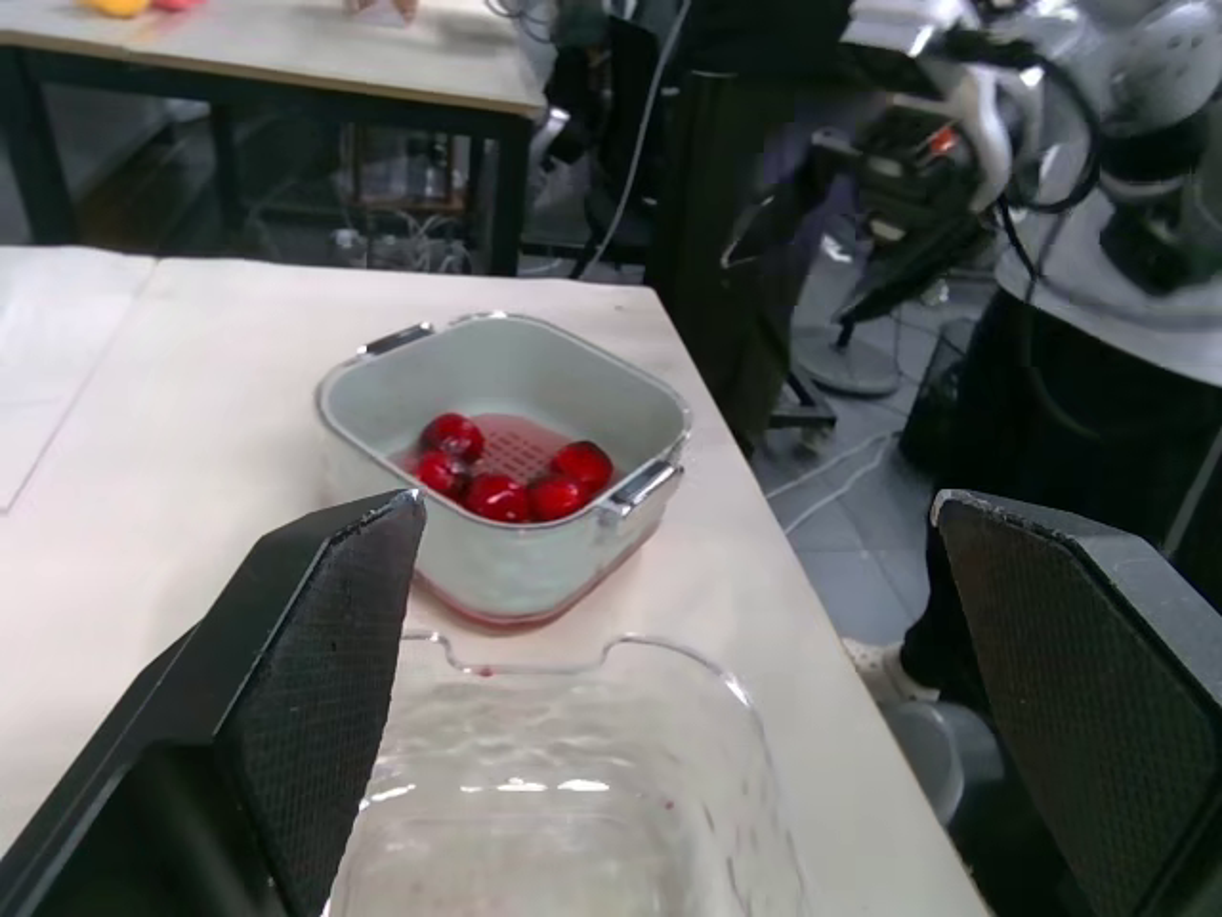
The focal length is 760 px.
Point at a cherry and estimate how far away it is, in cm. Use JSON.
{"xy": [451, 434], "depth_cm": 39.3}
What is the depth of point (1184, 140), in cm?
33.6
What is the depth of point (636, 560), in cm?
39.1
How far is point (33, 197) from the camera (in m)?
1.04
